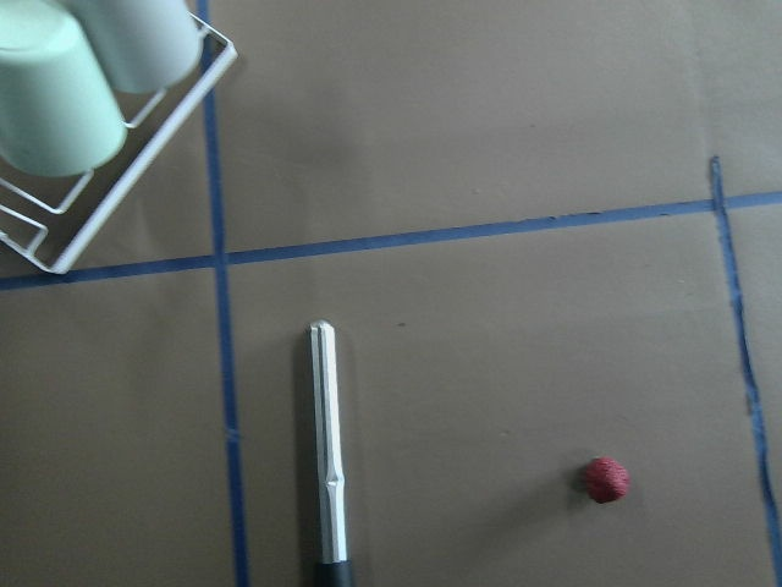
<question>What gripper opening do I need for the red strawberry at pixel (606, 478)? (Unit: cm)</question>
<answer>3.1cm</answer>
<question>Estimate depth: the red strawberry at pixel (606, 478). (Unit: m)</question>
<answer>0.402m</answer>
